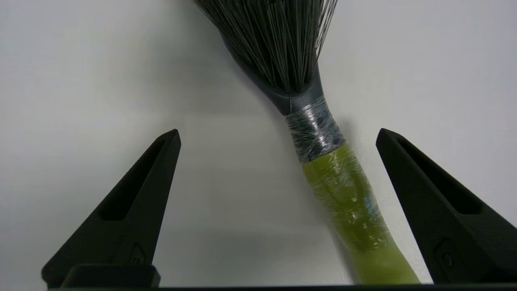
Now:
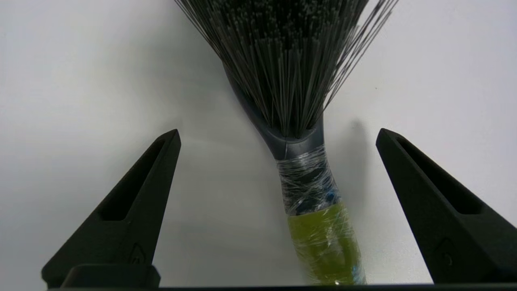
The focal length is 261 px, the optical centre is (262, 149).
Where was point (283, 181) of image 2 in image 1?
[293, 133]
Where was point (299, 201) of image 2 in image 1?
[310, 148]
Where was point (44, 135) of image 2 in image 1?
[82, 133]
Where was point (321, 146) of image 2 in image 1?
[321, 97]
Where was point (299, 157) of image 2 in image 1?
[303, 109]
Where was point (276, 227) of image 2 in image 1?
[294, 180]
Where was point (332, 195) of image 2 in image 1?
[338, 139]
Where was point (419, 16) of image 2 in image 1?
out of view
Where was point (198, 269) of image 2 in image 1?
[232, 226]
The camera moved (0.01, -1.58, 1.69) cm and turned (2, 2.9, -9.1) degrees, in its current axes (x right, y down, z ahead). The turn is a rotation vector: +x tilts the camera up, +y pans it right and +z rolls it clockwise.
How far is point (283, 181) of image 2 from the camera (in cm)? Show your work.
In image 1: (293, 133)
Lens distortion: small
Without the rotation = (293, 133) rotated by (-2, -2.9, 9.1) degrees = (281, 146)
Parallax in y = 146 - 181 = -35 px
Pixels from centre = 146 - 149 = -3 px
Depth = (focal length * move down - pixels from centre * move ahead) / parallax = (261 * (-1.58) - (-3) * 1.69) / (-35) = (-412.38 - (-5.07)) / (-35) = -407.31 / (-35) = 11.6 cm
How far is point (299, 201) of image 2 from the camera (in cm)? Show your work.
In image 1: (310, 148)
Lens distortion: small
Without the rotation = (310, 148) rotated by (-2, -2.9, 9.1) degrees = (295, 164)
Parallax in y = 164 - 201 = -37 px
Pixels from centre = 164 - 149 = 15 px
Depth = (focal length * move down - pixels from centre * move ahead) / parallax = (261 * (-1.58) - 15 * 1.69) / (-37) = (-412.38 - 25.35) / (-37) = -437.73 / (-37) = 11.8 cm
